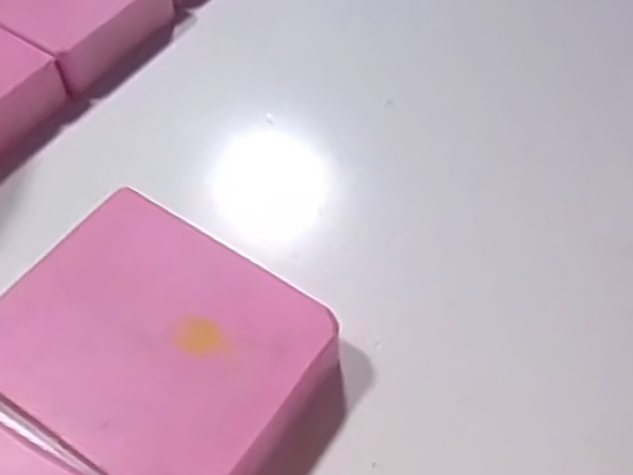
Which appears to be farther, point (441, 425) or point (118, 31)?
point (118, 31)

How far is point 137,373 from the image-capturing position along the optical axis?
179 millimetres

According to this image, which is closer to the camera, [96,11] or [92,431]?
[92,431]

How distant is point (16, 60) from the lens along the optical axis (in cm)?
22.7

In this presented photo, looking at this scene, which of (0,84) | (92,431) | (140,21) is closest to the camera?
(92,431)

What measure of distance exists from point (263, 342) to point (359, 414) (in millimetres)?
30

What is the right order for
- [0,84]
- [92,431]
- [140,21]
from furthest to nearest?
[140,21] > [0,84] > [92,431]

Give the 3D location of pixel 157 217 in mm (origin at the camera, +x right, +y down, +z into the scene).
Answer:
(-38, -6, 200)

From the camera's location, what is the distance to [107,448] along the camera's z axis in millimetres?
170

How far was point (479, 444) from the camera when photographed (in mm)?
189

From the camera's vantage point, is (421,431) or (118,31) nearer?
(421,431)

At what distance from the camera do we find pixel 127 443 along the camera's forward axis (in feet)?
0.560

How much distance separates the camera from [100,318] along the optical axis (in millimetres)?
186

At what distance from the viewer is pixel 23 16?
23.6cm

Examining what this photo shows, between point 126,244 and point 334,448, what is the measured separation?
2.71 inches

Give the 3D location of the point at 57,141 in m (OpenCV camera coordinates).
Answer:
(-0.072, -0.028, 0.234)

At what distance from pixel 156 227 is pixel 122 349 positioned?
0.104 feet

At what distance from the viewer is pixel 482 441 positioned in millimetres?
190

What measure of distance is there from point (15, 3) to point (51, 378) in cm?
12.1

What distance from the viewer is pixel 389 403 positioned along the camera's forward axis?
0.193 m

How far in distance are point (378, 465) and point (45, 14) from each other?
0.160 meters

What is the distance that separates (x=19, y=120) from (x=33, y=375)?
0.083 metres

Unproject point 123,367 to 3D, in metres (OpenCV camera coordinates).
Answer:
(-0.040, 0.027, 0.180)
